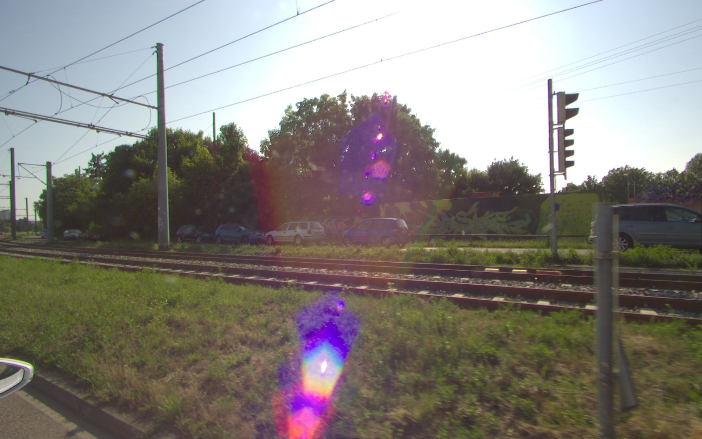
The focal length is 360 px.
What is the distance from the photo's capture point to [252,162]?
34895 millimetres

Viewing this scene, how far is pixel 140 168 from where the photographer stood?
3870 cm

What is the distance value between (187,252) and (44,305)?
11642mm

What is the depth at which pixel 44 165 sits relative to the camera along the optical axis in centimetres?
3284

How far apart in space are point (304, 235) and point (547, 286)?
51.5 feet

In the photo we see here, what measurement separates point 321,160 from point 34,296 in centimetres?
2785

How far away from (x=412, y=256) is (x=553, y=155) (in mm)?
4792

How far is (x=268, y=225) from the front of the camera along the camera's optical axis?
30248 mm

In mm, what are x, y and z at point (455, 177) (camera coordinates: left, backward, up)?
(-13878, -48120, 6202)

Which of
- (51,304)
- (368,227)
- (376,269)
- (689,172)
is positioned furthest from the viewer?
(689,172)

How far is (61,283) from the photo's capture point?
6468 millimetres

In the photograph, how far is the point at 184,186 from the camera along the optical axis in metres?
30.1

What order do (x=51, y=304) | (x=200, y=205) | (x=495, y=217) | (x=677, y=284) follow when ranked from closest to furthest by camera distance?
(x=51, y=304)
(x=677, y=284)
(x=495, y=217)
(x=200, y=205)

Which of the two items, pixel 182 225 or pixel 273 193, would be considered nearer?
pixel 273 193

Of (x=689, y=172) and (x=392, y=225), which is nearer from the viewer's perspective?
(x=392, y=225)

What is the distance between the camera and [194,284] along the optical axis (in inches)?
237

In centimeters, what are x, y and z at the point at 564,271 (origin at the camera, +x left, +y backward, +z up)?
(-496, -837, -102)

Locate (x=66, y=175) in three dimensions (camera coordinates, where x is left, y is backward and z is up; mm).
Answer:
(47252, -59594, 8153)

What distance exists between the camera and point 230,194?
27.7m

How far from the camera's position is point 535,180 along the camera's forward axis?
65.3m

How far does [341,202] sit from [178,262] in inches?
1013

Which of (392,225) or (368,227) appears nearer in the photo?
(392,225)

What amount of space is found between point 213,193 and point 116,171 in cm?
1634
